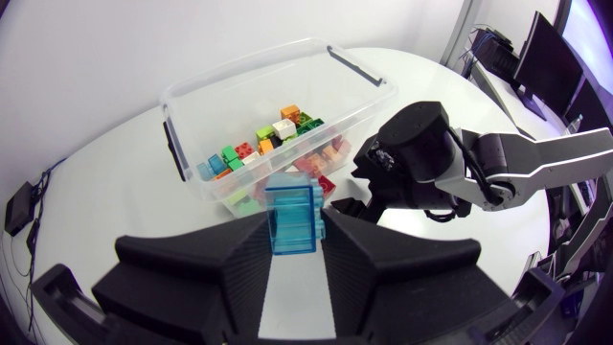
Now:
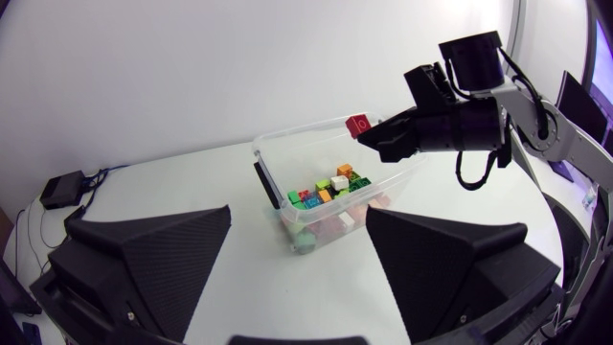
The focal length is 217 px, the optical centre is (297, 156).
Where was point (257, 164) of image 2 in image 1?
[165, 123]
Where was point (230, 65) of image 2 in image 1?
[144, 15]
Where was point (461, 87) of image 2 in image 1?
moved
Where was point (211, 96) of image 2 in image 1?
[129, 55]
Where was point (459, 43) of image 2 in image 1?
moved
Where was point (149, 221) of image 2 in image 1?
on the gripper
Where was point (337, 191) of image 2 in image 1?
[282, 139]
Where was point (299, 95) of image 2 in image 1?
[230, 33]
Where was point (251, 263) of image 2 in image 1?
hidden
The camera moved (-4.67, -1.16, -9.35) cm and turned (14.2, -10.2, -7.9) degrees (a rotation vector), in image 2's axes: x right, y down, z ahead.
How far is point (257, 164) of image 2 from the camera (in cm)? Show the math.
In image 1: (165, 123)
Lens distortion: too large to triangulate
Estimated depth ≈ 35.2 cm
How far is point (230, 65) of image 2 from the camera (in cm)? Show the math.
In image 1: (144, 15)
Lens distortion: too large to triangulate
Estimated depth ≈ 51.4 cm
